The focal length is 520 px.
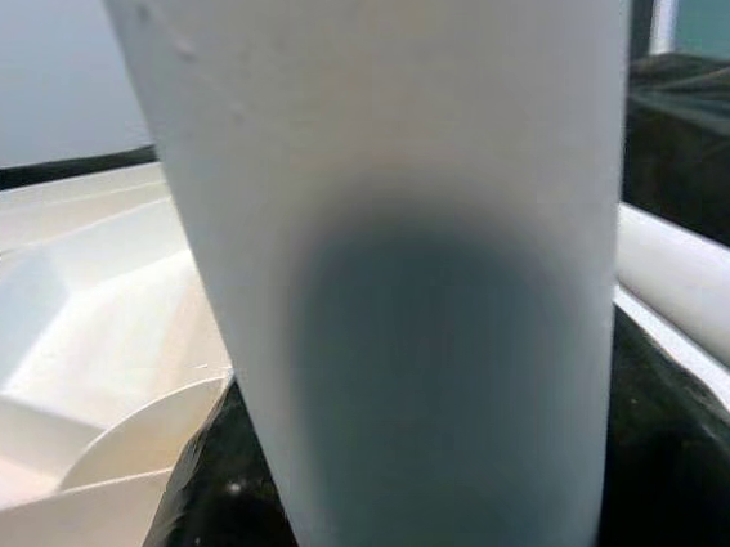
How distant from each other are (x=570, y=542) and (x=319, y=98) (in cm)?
5.5

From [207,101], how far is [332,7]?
1.4cm

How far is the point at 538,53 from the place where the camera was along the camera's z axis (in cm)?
4.5

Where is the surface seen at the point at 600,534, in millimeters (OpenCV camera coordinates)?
(28, 31, 62)

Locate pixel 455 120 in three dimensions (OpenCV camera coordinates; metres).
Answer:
(0.008, -0.013, 0.045)

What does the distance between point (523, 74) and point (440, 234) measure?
0.053ft

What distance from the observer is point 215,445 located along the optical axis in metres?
0.06

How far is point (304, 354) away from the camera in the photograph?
55 millimetres

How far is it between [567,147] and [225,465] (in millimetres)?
50

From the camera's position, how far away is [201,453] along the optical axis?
0.06 meters

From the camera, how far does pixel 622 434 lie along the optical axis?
0.06 metres

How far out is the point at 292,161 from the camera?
0.05 metres

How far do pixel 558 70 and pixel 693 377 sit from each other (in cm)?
4.4

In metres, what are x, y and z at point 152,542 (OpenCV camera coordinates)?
(-0.023, 0.029, 0.058)

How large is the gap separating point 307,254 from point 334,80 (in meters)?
0.02

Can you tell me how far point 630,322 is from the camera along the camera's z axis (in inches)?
2.83

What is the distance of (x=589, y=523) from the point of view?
6.0cm

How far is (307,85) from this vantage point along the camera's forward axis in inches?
1.72
